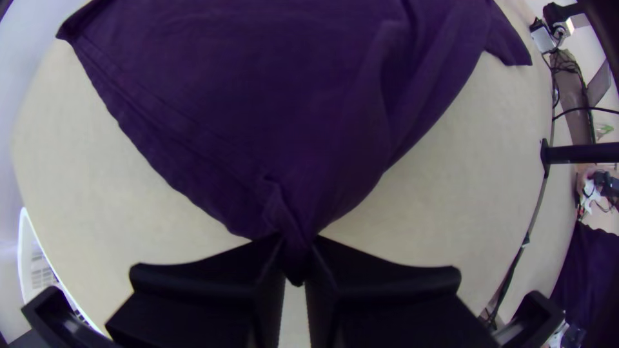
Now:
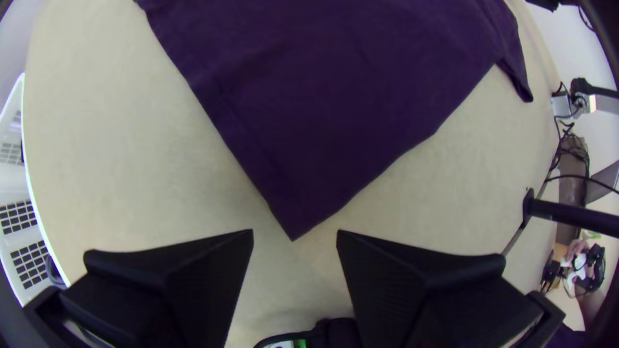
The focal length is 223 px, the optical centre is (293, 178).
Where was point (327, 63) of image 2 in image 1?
[348, 128]
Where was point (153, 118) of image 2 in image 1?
[201, 243]
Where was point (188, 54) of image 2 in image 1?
[205, 168]
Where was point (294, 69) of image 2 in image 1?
[321, 148]
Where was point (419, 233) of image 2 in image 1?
[465, 239]
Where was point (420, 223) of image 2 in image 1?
[464, 231]
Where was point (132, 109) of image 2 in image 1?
[173, 239]
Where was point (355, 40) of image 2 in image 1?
[364, 88]
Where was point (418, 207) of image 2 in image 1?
[460, 220]
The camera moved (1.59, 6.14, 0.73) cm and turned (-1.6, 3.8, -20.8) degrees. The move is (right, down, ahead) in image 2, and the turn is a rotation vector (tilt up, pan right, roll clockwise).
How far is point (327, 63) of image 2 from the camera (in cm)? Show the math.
Same point in image 1: (348, 128)
Lens distortion: too large to triangulate
Depth ~ 15.2 cm
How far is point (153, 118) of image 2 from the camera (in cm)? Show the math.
Same point in image 1: (201, 243)
Lens distortion: too large to triangulate
Depth ~ 14.2 cm
